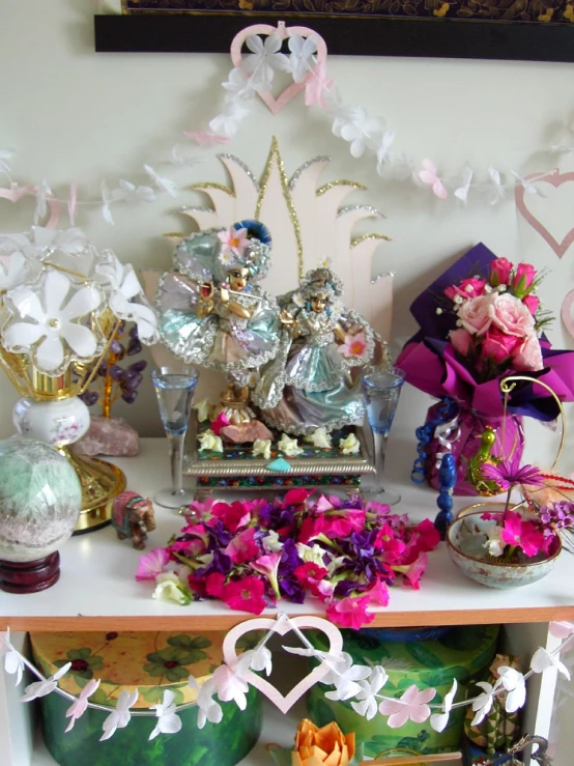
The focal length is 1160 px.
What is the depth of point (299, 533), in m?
1.242
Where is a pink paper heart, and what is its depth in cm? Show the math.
Location: (283, 631)
Opposite edges: (223, 657), (340, 652)
Span in the image = √((340 − 223)² + (657 − 652)²) = 117 px
Actual span ≈ 11.9 cm
Depth = focal length × actual span / span in the image = 1160 × 11.9 / 117 = 118.0 cm
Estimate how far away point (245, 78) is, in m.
1.379
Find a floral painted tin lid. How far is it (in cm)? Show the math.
Location: (132, 662)
Opposite edges: (34, 658), (254, 644)
Span in the image = √((254 − 34)² + (658 − 644)²) = 220 px
Actual span ≈ 24.0 cm
Depth = focal length × actual span / span in the image = 1160 × 24.0 / 220 = 126.5 cm
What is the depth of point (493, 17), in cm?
138.6
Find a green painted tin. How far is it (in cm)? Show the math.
Location: (402, 675)
Opposite edges: (315, 722), (495, 650)
Span in the image = √((495 − 315)² + (722 − 650)²) = 194 px
Actual span ≈ 21.9 cm
Depth = focal length × actual span / span in the image = 1160 × 21.9 / 194 = 130.9 cm
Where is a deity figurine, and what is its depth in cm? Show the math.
Location: (222, 308)
Opposite edges: (216, 229), (234, 424)
Span in the image = √((234 − 216)² + (424 − 229)²) = 196 px
Actual span ≈ 22.8 cm
Depth = focal length × actual span / span in the image = 1160 × 22.8 / 196 = 134.9 cm
